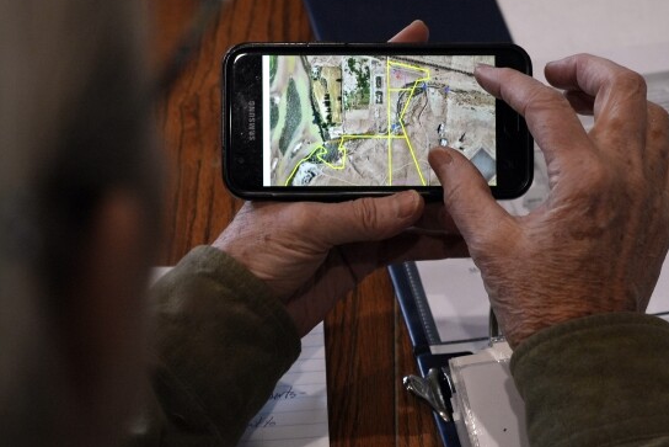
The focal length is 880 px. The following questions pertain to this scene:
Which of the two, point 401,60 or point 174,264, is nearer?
point 401,60

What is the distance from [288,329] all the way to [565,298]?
197 mm

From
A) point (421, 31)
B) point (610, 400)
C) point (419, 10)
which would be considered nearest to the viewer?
point (610, 400)

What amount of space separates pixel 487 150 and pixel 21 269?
1.31ft

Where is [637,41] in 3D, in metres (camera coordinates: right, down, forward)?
(0.30, -0.18, 0.86)

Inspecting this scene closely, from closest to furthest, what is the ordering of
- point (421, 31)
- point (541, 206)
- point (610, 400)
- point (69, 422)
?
point (69, 422) < point (610, 400) < point (541, 206) < point (421, 31)

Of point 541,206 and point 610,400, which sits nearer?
point 610,400

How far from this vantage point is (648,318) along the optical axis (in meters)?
0.49

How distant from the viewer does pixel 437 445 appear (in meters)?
0.63

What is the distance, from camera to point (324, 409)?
0.65 metres

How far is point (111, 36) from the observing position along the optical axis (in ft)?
0.97

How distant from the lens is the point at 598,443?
0.44 metres

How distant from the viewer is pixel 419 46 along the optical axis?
618 mm

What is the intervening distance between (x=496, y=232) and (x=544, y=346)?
0.27ft

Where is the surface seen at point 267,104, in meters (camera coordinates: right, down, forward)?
(-0.05, -0.08, 0.62)

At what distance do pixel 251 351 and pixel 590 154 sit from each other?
0.25m

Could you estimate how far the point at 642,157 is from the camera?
548mm

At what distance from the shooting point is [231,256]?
2.01 ft

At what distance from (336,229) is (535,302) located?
0.16 m

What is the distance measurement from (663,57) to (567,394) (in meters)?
0.50

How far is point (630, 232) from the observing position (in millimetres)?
527

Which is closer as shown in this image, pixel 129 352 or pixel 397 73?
pixel 129 352

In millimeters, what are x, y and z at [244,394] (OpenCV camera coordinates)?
(-59, 112, 580)
